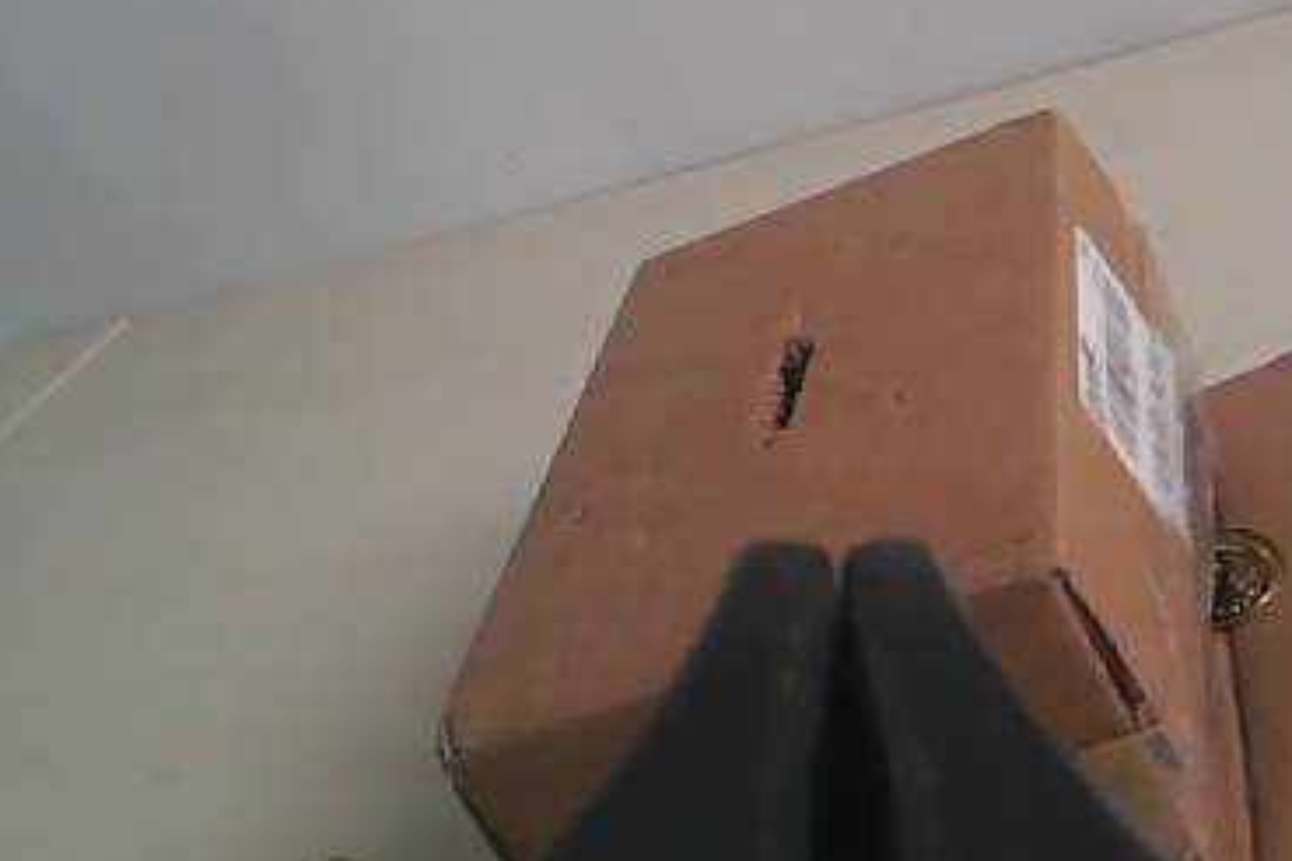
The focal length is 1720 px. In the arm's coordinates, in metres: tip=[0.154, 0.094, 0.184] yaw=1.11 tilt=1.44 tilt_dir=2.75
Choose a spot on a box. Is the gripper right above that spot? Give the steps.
Box: at (929, 348)
Spot straight below the gripper: below the picture
Offset right in the picture ~ -0.035 m
Offset up in the picture ~ 0.221 m
Picture right, in the arm's axes = (cos(yaw), sin(yaw)) = (cos(1.11), sin(1.11)) = (0.445, 0.896)
Picture up, in the arm's axes = (-sin(yaw), cos(yaw)) = (-0.896, 0.445)
Move = offset right * picture right + offset up * picture up = -0.035 * (0.445, 0.896) + 0.221 * (-0.896, 0.445) = (-0.214, 0.067) m
Target = tip + move = (0.154, 0.094) + (-0.214, 0.067) = (-0.060, 0.161) m
Length of the move = sqrt((-0.214)**2 + 0.067**2) = 0.224 m
Lined up (within 0.02 m)? 0.224 >= 0.02, so no
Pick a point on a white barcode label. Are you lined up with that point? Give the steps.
White barcode label: at (1132, 397)
Spot straight below the gripper: below the picture
Offset right in the picture ~ 0.000 m
Offset up in the picture ~ 0.219 m
Picture right, in the arm's axes = (cos(yaw), sin(yaw)) = (cos(1.11), sin(1.11)) = (0.445, 0.896)
Picture up, in the arm's axes = (-sin(yaw), cos(yaw)) = (-0.896, 0.445)
Move = offset right * picture right + offset up * picture up = 0.000 * (0.445, 0.896) + 0.219 * (-0.896, 0.445) = (-0.196, 0.097) m
Target = tip + move = (0.154, 0.094) + (-0.196, 0.097) = (-0.042, 0.191) m
Length of the move = sqrt((-0.196)**2 + 0.097**2) = 0.219 m
Lined up (within 0.02 m)? 0.219 >= 0.02, so no
